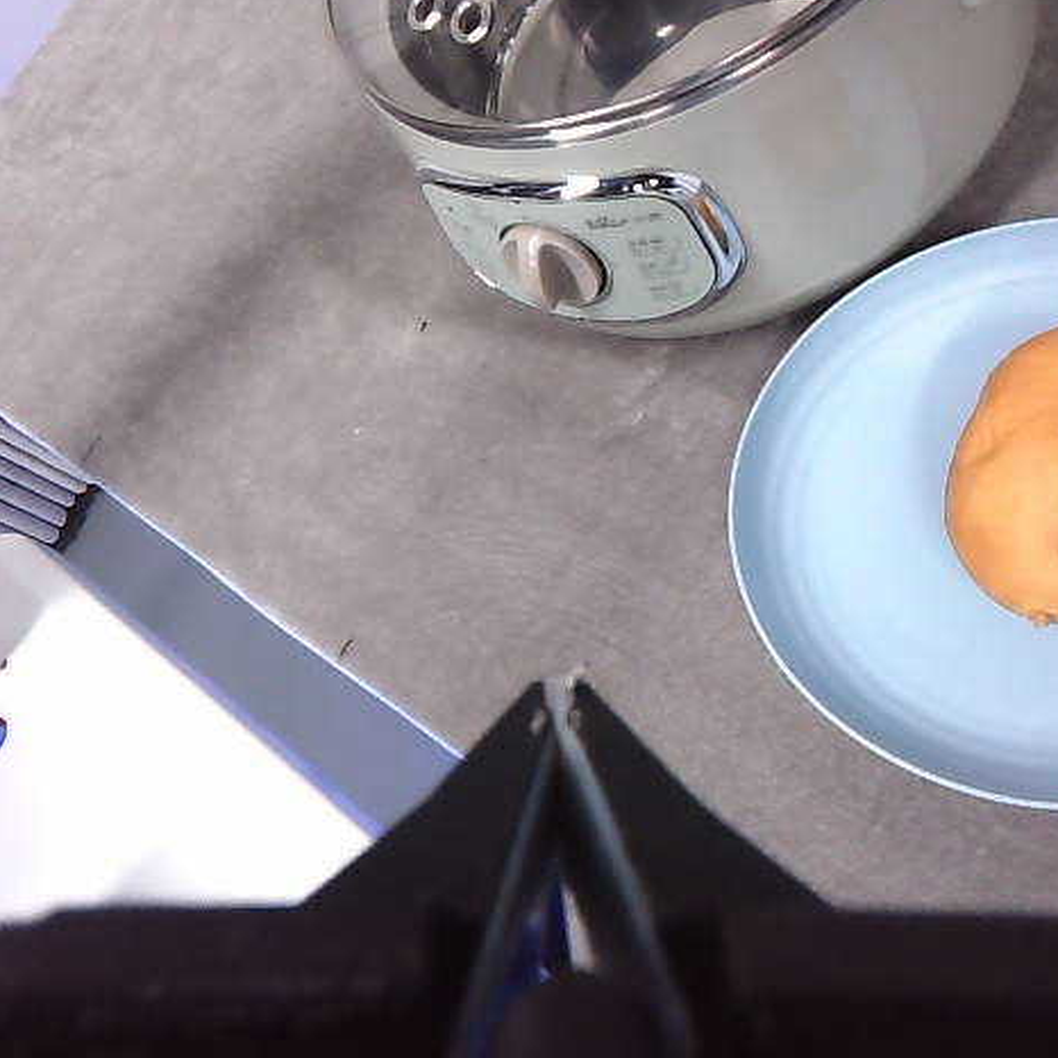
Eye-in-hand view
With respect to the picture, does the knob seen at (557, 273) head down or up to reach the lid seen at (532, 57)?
Up.
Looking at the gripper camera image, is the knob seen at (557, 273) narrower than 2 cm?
No.
